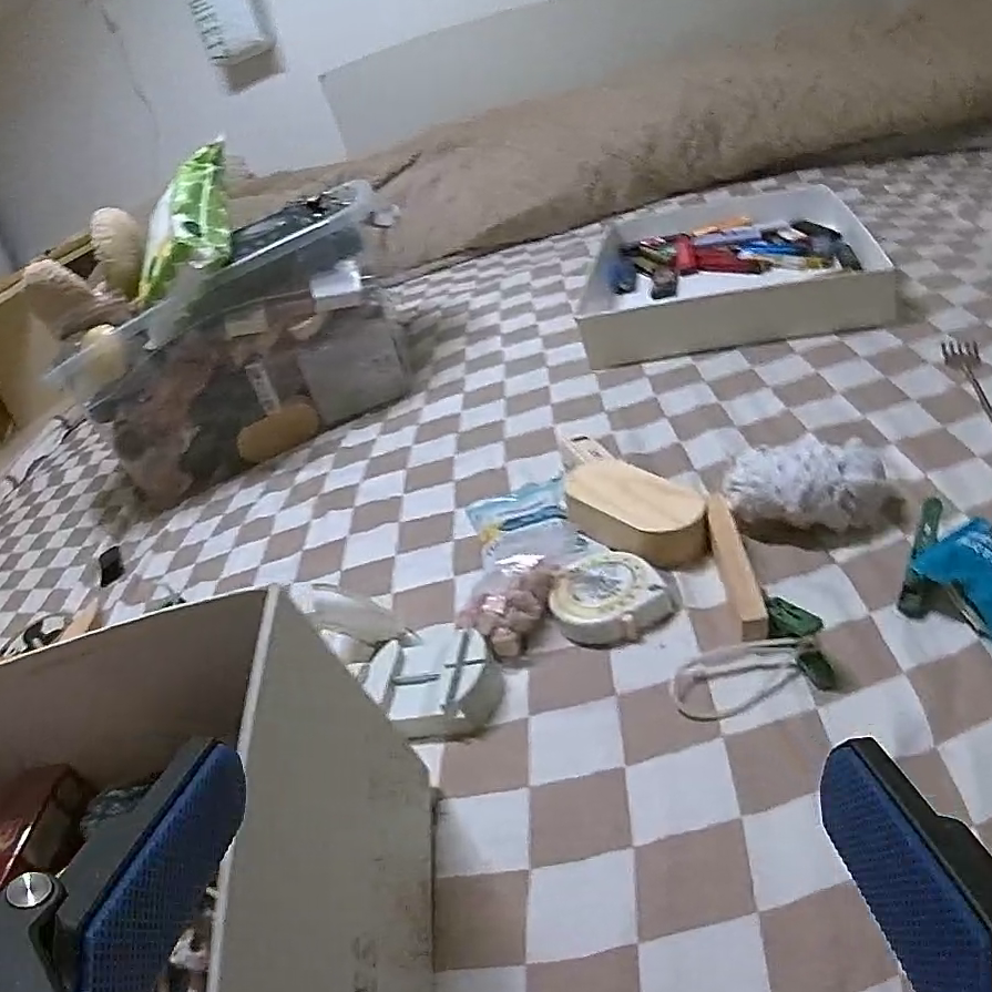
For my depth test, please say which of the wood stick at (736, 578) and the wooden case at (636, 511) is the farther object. The wooden case
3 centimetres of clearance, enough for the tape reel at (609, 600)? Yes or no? No
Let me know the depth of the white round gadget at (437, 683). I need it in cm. Around 30.9 centimetres
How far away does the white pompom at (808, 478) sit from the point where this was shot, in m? Around 0.310 metres
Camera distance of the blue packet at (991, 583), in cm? Around 24.1 centimetres
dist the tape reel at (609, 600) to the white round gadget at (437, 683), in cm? Around 8.9 centimetres
